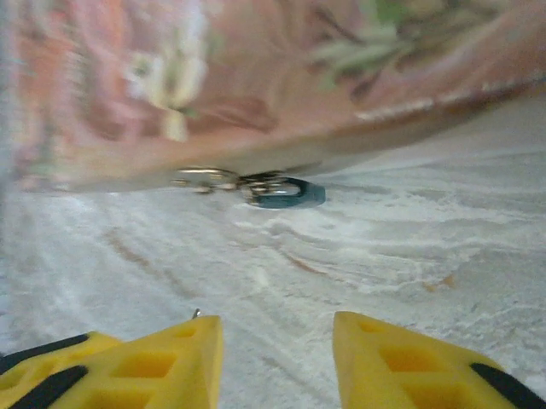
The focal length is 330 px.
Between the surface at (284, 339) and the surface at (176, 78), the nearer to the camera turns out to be the surface at (176, 78).
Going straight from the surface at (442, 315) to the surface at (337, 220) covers 5.5 centimeters.
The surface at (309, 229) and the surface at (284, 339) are 5.8 centimeters apart.
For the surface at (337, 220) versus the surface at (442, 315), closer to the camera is the surface at (442, 315).
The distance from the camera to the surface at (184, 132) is 7.9 centimeters.
